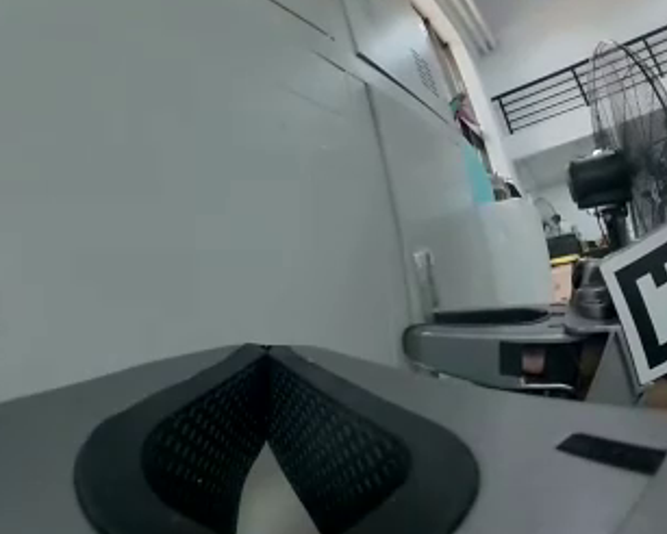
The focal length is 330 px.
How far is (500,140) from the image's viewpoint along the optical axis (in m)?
4.585

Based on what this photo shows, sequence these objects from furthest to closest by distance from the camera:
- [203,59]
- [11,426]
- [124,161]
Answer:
[203,59]
[124,161]
[11,426]

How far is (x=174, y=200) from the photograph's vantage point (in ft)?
0.360

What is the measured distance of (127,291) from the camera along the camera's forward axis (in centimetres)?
9.4

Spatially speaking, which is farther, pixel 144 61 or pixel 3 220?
pixel 144 61

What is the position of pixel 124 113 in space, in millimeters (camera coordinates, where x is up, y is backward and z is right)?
(53, -94, -75)

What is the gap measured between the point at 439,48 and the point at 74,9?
5.808 m

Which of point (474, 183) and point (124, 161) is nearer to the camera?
point (124, 161)

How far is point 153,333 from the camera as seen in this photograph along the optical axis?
101mm

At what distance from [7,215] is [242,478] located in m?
0.111

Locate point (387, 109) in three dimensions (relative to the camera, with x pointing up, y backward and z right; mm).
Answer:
(139, -275, 54)

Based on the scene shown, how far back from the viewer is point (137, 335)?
96mm

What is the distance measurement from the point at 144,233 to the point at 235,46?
113 millimetres

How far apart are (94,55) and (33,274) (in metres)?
0.083

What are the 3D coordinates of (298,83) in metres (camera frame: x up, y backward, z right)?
(0.111, -0.178, -0.018)

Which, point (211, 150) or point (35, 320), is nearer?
point (35, 320)

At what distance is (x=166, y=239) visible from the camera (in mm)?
106

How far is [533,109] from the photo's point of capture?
4.311m

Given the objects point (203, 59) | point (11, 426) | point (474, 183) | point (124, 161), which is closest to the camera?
point (11, 426)

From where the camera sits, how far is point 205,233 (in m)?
0.120

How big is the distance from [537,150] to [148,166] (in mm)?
5442

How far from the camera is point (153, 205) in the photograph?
0.103 meters

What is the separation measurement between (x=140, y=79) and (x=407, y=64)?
36.1 cm
